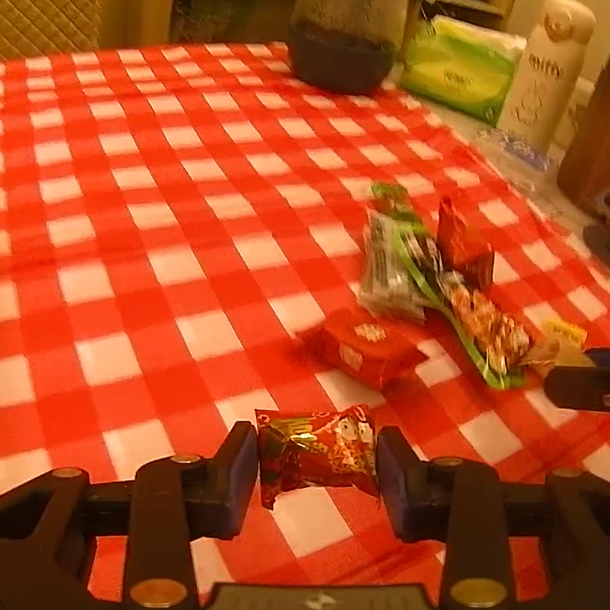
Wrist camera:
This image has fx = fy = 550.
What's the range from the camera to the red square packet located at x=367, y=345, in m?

about 0.270 meters

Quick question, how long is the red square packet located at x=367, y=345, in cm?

about 5.4 centimeters

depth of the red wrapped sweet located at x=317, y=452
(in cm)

about 14.2 centimeters

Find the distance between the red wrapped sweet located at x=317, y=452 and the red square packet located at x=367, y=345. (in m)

about 0.132 meters

